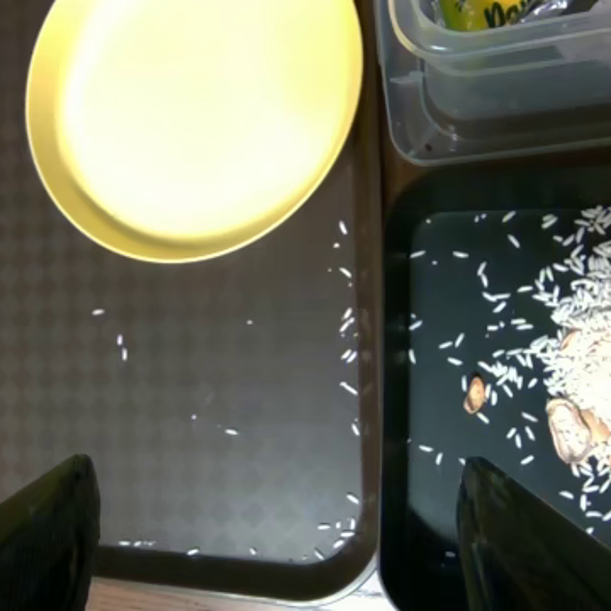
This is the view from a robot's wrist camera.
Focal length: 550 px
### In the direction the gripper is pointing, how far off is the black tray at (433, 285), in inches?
Around 6.6 inches

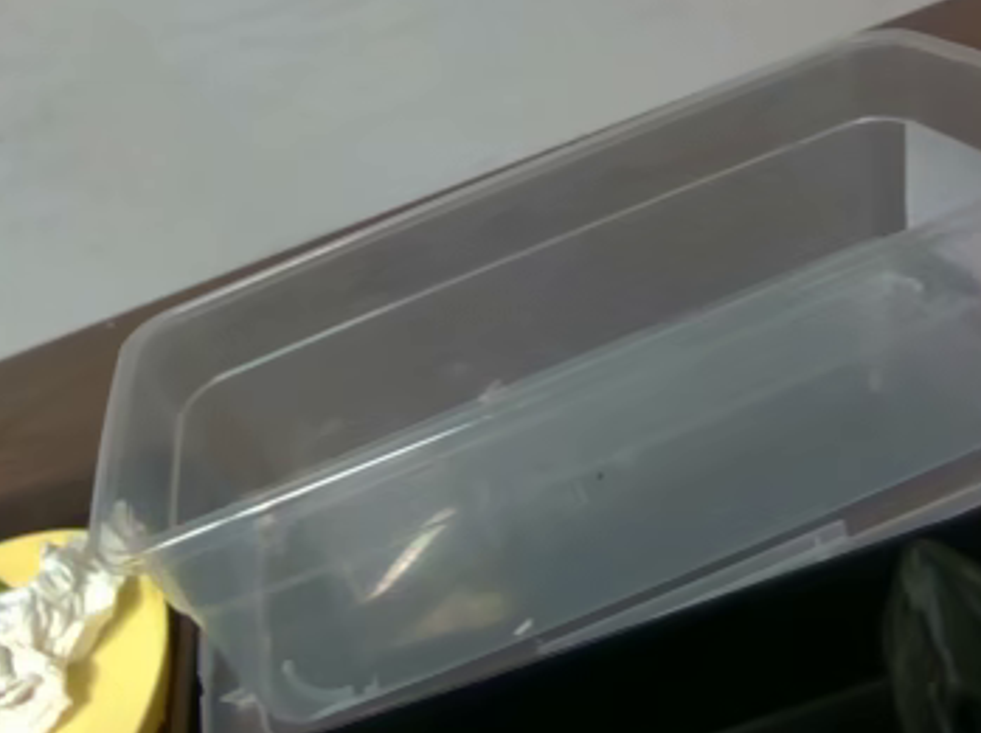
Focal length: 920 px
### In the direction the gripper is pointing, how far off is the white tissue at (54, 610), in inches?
Around 7.6 inches

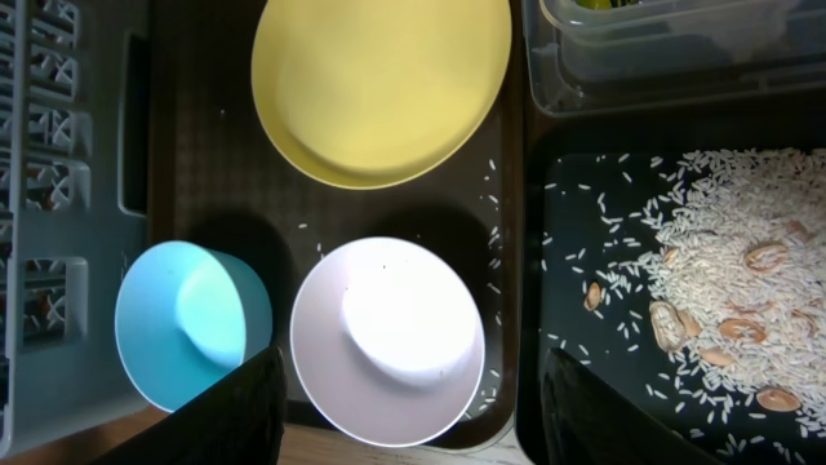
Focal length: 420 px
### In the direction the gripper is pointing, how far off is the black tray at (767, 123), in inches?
Around 6.0 inches

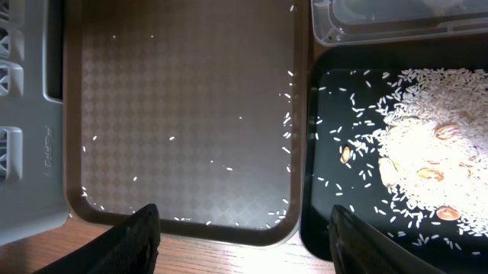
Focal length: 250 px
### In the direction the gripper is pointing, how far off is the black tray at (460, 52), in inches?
Around 6.2 inches

